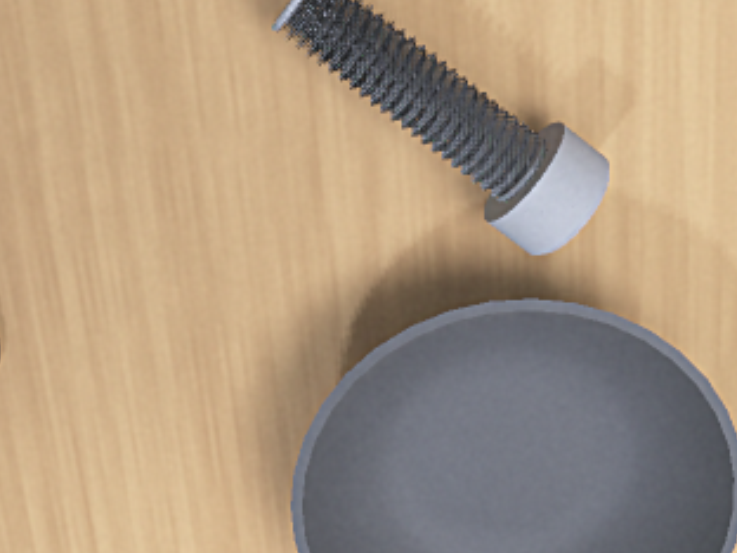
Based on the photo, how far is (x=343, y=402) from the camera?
0.287 meters

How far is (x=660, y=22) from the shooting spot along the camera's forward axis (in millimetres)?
272

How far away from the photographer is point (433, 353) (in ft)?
0.973

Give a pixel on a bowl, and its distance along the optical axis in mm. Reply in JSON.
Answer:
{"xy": [518, 495], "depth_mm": 320}

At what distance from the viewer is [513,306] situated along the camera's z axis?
0.269 meters

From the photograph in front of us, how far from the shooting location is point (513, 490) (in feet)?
1.049

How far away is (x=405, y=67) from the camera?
0.835ft

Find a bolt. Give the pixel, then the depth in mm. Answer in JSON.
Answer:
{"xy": [454, 119], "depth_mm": 260}

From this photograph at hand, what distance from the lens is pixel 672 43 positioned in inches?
10.80
